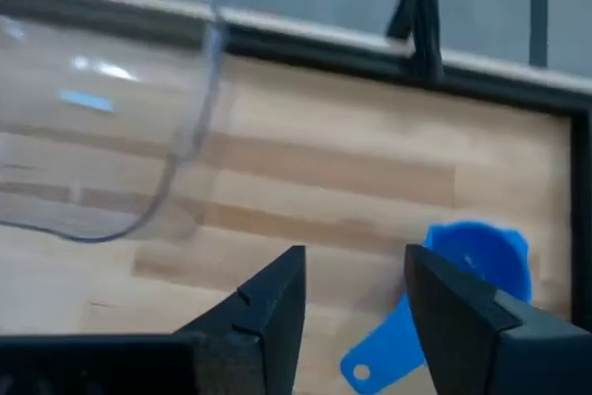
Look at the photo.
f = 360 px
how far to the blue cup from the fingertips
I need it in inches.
6.4

